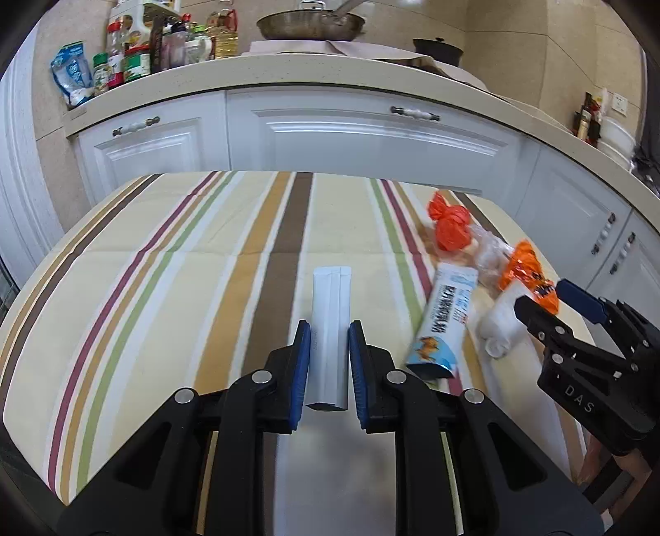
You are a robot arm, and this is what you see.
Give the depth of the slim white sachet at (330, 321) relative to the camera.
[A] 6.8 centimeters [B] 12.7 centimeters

B

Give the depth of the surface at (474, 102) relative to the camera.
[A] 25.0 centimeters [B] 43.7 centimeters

B

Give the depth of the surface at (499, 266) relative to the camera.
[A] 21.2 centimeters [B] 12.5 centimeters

A

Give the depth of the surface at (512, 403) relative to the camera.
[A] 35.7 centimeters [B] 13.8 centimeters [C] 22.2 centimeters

B

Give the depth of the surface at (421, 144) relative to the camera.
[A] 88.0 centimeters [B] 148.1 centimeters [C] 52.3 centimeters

C

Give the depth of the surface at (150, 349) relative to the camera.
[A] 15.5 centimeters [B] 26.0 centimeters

A

